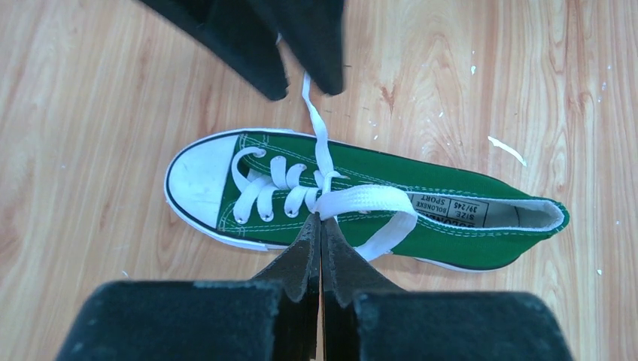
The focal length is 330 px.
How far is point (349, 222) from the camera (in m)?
0.202
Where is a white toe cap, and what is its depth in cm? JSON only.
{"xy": [198, 169], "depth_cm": 23.5}
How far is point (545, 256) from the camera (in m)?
0.226
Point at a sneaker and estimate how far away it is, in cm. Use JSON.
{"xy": [253, 177], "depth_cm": 22.5}
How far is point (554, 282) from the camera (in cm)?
22.2
